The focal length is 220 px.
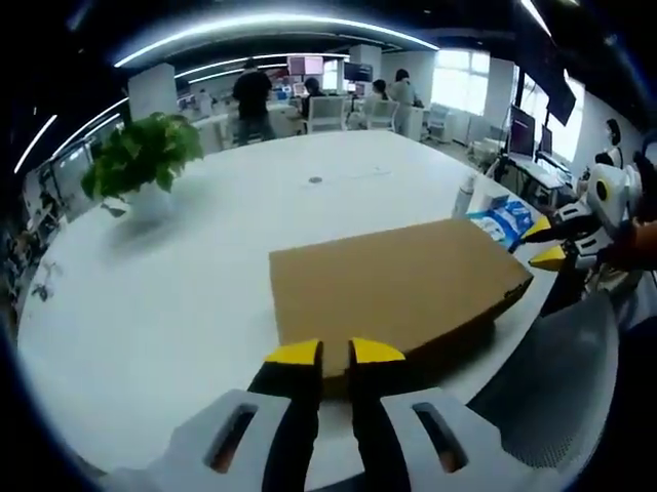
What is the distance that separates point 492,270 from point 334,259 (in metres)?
0.19

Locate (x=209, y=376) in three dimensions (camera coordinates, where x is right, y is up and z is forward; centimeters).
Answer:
(-15.8, -16.5, 19.7)

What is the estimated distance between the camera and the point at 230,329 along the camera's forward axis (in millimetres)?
253

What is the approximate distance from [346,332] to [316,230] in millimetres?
286

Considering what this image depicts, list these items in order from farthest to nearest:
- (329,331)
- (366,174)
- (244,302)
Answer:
(366,174) > (244,302) > (329,331)

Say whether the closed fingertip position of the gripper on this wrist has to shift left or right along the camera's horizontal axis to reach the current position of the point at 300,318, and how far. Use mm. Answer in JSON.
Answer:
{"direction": "left", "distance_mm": 28}

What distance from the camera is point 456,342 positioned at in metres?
0.24

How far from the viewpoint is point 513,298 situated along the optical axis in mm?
191

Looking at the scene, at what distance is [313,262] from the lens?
0.741ft

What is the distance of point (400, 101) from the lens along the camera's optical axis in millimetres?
2918

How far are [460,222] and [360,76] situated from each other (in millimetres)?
3867

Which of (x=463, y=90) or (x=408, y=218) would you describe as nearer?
(x=408, y=218)

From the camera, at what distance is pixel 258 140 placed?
253.4cm

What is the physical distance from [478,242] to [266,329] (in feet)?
1.01

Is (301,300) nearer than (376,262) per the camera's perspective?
Yes

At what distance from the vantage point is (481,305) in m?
0.17

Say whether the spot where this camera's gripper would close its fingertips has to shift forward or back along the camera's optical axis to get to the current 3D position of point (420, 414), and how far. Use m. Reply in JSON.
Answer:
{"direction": "back", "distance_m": 0.075}

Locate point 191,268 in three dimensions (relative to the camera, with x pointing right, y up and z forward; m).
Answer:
(-0.268, -0.045, 0.333)

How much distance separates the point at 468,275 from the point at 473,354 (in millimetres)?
124

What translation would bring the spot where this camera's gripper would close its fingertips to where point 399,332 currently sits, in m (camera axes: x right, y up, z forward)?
(0.051, -0.018, 0.028)

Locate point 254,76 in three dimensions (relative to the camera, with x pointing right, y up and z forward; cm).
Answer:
(-95.8, 194.3, 181.1)

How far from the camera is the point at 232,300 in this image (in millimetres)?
288

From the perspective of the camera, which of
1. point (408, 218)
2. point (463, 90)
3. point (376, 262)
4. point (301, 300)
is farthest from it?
point (463, 90)

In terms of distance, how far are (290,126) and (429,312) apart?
319.2cm

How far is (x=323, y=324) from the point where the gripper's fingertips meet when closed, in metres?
0.04

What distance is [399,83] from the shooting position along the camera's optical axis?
2708mm

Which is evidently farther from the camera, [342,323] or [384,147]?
[384,147]
